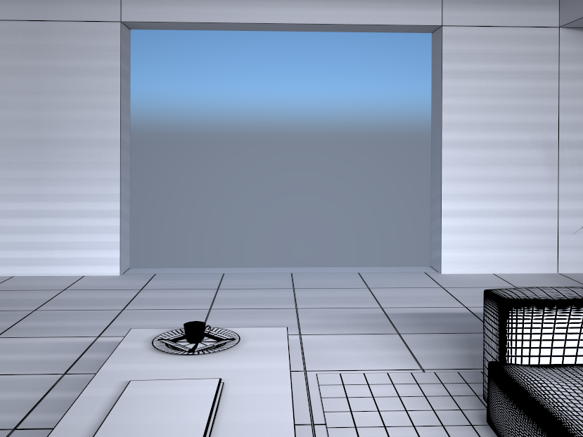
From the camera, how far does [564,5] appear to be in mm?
5272

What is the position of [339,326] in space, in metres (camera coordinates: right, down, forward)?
(0.30, 0.68, 4.04)

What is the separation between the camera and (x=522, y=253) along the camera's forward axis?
5622 millimetres

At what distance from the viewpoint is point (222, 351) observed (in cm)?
236

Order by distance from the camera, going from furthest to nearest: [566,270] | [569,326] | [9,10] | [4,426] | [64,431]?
[566,270], [9,10], [4,426], [569,326], [64,431]

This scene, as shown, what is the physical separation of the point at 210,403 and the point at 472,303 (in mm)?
3149

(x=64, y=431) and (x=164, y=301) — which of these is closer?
(x=64, y=431)

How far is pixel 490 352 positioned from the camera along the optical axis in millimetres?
2601

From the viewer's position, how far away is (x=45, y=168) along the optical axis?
5408 millimetres

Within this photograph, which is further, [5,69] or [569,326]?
[5,69]

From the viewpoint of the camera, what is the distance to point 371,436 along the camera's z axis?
2553 mm

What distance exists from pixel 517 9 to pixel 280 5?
2.13m

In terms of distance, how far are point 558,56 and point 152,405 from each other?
496cm

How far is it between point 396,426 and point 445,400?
1.21ft

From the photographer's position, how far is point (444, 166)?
551 cm

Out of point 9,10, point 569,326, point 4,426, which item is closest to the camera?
point 569,326

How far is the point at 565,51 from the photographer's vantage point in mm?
5413

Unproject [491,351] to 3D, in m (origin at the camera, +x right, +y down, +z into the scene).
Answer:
(0.81, 0.54, 2.59)

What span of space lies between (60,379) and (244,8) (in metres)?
3.45

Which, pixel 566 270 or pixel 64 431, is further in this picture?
pixel 566 270

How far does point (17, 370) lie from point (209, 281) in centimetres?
217

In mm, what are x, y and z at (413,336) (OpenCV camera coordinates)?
(735, 704, 3834)

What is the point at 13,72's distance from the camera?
530 centimetres
